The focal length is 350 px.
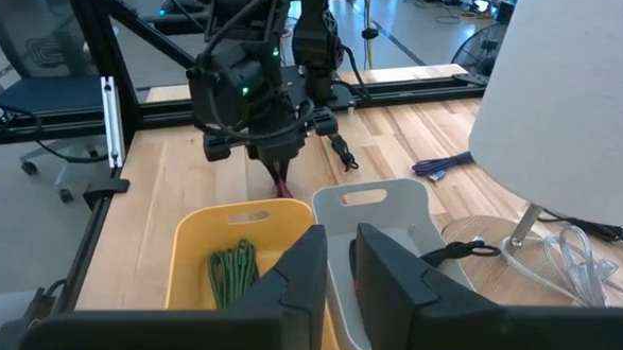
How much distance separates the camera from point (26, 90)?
1.734 metres

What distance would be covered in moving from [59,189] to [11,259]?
418 mm

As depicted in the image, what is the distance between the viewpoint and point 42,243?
58.39 inches

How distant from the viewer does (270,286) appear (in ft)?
0.209

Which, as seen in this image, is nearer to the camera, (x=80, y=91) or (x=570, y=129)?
(x=570, y=129)

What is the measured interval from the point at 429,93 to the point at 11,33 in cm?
216.7

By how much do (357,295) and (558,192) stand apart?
219mm

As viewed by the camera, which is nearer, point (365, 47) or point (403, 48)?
point (365, 47)

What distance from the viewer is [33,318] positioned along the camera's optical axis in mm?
314

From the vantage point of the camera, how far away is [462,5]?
165.56 inches

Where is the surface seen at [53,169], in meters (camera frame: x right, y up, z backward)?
(-1.448, 0.033, -1.898)

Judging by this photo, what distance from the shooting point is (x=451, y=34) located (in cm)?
342.7

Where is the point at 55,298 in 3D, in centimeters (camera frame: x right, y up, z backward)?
(-27.8, -13.4, -36.5)

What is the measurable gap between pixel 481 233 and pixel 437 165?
165mm

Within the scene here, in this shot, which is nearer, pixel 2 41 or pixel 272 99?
pixel 272 99

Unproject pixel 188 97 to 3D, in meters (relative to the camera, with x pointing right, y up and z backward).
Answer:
(-0.272, 0.172, -0.757)

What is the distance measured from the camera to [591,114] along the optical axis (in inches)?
8.13

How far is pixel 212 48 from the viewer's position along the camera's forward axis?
346 mm

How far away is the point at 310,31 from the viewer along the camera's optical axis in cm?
59.4

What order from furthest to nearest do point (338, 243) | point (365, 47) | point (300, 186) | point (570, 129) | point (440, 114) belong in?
point (365, 47) > point (440, 114) > point (300, 186) > point (338, 243) > point (570, 129)

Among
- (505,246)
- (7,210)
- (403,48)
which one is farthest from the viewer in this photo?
(403,48)

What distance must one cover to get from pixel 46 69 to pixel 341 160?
2.087 meters

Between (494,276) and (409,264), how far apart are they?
1.150 feet
